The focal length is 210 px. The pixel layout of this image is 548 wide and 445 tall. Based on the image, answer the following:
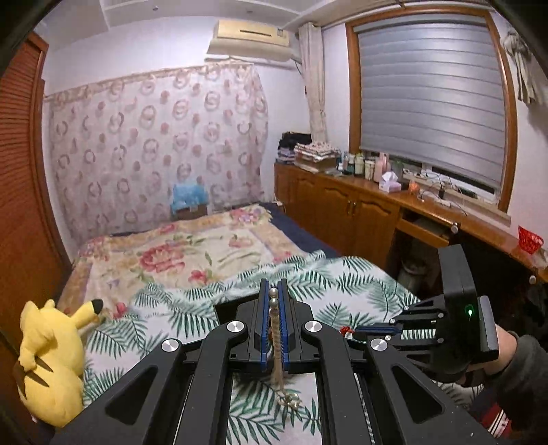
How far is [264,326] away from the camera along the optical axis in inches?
3.15

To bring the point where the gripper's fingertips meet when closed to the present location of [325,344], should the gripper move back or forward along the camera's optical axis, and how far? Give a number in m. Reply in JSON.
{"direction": "back", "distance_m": 0.064}

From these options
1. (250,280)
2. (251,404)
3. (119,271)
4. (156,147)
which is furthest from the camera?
(156,147)

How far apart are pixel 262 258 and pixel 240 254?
0.119 meters

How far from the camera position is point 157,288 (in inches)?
27.72

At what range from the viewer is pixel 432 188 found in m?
1.194

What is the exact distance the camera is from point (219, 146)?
1922 mm

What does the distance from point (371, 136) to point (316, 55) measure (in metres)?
1.066

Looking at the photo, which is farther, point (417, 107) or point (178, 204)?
point (178, 204)

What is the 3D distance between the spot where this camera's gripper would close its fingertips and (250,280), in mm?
599

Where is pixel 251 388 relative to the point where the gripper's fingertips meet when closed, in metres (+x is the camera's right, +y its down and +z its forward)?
(-0.032, 0.189, 0.112)

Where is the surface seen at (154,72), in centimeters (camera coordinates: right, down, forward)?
(-109.8, -148.9, 127.6)

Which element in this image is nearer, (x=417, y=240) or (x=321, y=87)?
(x=417, y=240)

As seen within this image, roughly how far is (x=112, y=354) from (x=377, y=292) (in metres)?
0.555

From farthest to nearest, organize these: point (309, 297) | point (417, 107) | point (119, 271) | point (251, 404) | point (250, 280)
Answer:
point (417, 107) > point (119, 271) > point (250, 280) > point (309, 297) > point (251, 404)

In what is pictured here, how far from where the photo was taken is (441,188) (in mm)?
1123

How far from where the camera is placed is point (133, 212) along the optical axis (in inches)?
68.02

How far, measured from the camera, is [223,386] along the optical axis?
4.9 cm

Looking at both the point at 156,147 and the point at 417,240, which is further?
the point at 156,147

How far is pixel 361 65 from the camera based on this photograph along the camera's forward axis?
1.392m

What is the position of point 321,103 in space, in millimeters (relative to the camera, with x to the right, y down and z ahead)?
(494, -1352, 1850)

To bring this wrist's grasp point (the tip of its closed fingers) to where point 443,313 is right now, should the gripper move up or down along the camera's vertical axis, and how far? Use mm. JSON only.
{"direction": "down", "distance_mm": 57}

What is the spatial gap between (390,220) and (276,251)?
0.767 m

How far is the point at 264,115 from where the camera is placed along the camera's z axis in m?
1.978

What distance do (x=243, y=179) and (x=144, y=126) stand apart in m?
1.175

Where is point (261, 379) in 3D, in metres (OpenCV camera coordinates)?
(-0.018, 0.216, 0.257)

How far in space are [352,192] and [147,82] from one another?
2052mm
